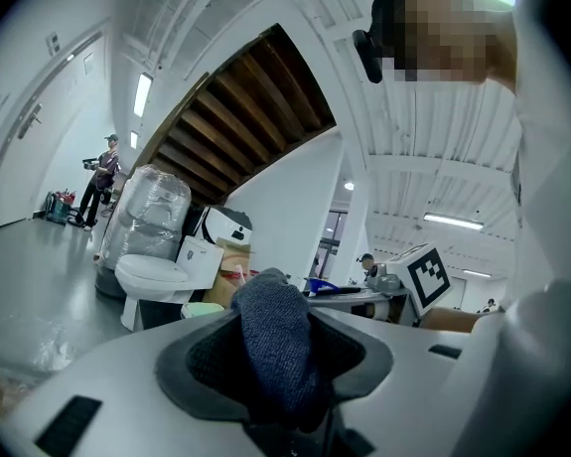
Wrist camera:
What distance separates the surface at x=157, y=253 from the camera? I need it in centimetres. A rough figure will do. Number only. 93
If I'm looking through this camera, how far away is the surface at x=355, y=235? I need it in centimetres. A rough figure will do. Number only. 202
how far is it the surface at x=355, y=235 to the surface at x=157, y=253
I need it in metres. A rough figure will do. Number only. 2.25
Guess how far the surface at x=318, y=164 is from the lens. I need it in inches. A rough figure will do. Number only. 66
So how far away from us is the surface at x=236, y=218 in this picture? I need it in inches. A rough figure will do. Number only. 58
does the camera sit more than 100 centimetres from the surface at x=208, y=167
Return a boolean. True
